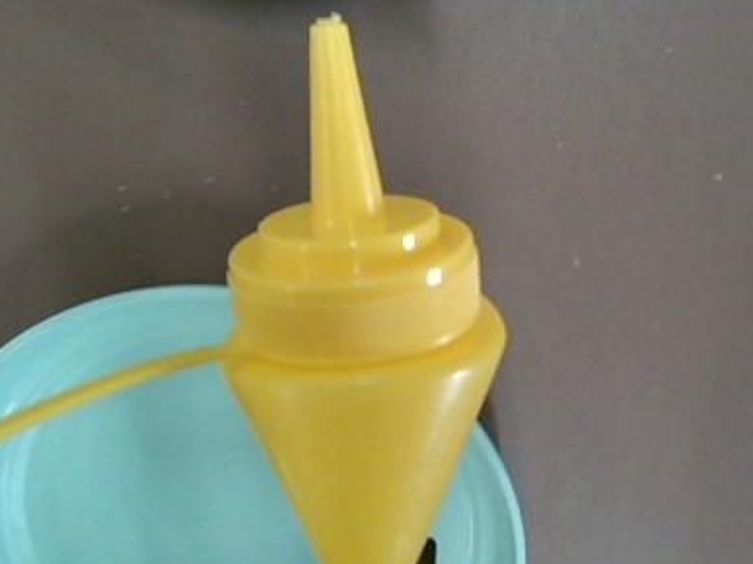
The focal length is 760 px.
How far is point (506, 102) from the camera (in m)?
0.234
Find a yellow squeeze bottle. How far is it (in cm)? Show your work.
Position in the image: (366, 341)
Endpoints: (254, 429), (502, 342)
Size in the image = sqrt((502 - 254)**2 + (429 - 342)**2) = 263 px
Real size ~ 4.0 cm
Depth = focal length * real size / size in the image = 760 * 4.0 / 263 = 11.6 cm
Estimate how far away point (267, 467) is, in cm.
26.5
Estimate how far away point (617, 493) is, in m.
0.281
